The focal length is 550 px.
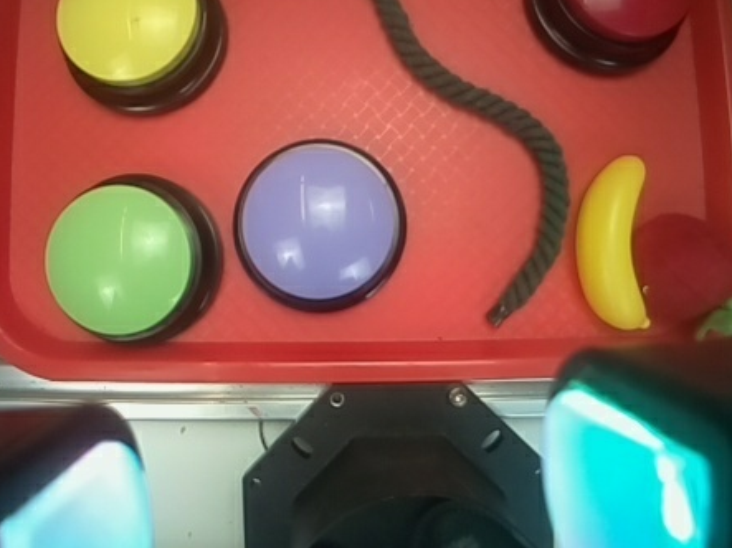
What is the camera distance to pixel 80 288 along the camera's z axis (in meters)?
0.24

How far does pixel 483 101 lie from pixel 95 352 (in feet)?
0.78

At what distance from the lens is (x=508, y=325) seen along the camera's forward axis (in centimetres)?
28.8

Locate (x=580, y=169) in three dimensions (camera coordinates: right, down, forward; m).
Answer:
(0.115, -0.056, 0.289)

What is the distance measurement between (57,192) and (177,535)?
0.627 ft

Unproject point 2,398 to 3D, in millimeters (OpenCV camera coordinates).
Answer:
(-195, 68, 282)

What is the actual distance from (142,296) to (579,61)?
25.0cm

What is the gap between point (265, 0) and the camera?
283 millimetres

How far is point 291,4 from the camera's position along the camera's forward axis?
0.28 meters

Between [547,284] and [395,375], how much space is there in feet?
0.30

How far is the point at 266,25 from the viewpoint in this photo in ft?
0.93

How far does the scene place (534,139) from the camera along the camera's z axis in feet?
0.92

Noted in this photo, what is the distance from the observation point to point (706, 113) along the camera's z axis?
28.7cm

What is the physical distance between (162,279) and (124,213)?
35 mm

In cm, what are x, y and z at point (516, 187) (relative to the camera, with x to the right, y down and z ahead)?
(8.0, -4.6, 28.8)

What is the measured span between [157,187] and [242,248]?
0.167 ft

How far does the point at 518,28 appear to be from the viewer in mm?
289

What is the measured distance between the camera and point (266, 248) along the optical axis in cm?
25.6
